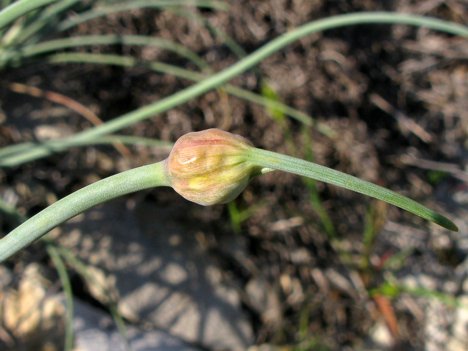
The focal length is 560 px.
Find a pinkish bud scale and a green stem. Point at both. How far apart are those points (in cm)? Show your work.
Pinkish bud scale: pixel (210, 166), depth ≈ 8.4 cm
Green stem: pixel (345, 183), depth ≈ 7.7 cm
Offset in the image plane ≈ 1.9 cm
Depth offset = 8.4 − 7.7 = 0.7 cm
Distance = √(offset in the image plane² + depth offset²) = √(1.9² + 0.7²) = 2.0 cm
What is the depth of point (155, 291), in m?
0.157
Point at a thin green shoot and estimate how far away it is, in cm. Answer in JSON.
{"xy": [315, 190], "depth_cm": 15.1}
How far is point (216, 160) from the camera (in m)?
0.084
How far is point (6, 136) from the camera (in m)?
0.164
